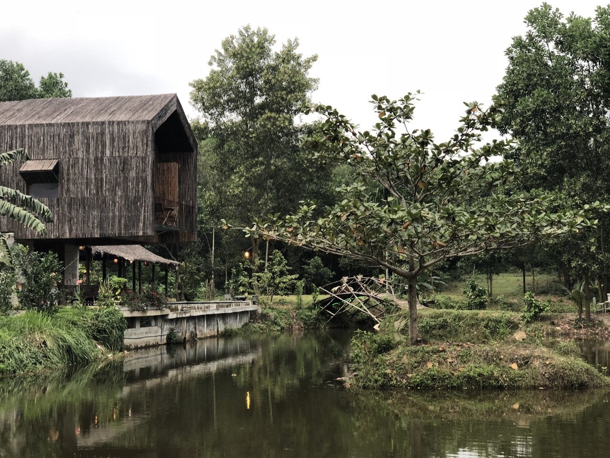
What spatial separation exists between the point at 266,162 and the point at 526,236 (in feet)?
88.1

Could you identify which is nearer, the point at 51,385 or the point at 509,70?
the point at 51,385

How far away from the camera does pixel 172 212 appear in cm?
2666

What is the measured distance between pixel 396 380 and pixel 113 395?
20.4ft

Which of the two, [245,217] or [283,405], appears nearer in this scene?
[283,405]

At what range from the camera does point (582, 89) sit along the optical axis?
30.9m

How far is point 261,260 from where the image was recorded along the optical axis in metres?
41.3

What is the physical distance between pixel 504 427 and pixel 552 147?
23.3 meters

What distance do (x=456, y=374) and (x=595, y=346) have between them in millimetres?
12230

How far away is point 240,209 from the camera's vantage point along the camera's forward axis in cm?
4156

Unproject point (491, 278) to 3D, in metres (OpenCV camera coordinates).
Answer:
(12.80, 3.39, 44.91)

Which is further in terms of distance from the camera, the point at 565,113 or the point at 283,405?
the point at 565,113

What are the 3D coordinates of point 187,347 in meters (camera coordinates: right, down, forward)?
(-4.64, 4.69, 26.00)

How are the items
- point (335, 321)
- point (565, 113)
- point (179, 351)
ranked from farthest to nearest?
point (335, 321), point (565, 113), point (179, 351)

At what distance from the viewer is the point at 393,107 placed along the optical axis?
15.1 m

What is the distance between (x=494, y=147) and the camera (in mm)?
15422

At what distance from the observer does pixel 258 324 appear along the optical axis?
34438mm

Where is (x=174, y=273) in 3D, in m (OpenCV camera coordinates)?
(-8.85, 3.05, 44.56)

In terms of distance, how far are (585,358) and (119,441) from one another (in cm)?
1488

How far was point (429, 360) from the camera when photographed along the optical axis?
48.1 feet

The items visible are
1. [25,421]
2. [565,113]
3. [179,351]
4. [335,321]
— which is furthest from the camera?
[335,321]

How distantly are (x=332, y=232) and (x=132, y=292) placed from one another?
11.4 meters

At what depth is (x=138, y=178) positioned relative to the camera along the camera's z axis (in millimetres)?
24172
